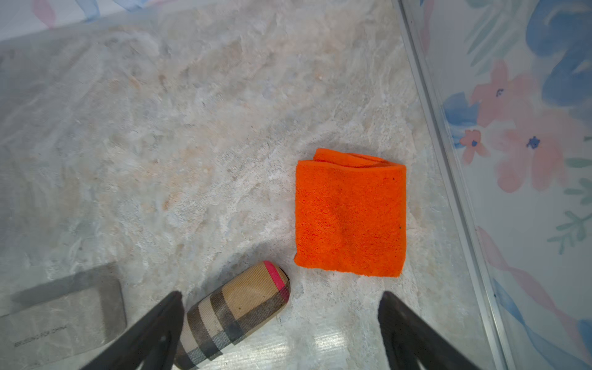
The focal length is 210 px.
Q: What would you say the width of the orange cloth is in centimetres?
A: ~14.3 cm
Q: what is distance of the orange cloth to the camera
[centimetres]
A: ~27.0 cm
